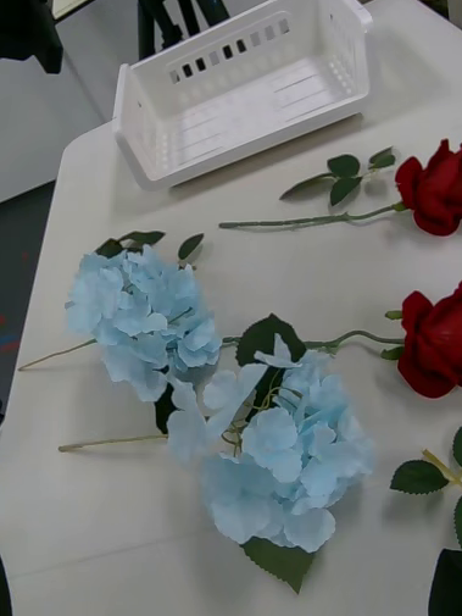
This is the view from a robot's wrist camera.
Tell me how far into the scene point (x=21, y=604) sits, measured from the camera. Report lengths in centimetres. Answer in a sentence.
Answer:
Looking through the camera, point (x=21, y=604) is about 39.6 centimetres away.
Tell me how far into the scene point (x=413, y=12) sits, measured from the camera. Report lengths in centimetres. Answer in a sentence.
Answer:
Looking through the camera, point (x=413, y=12) is about 85.4 centimetres away.
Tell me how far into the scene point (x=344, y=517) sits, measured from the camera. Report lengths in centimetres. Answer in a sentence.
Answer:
Looking through the camera, point (x=344, y=517) is about 35.9 centimetres away.
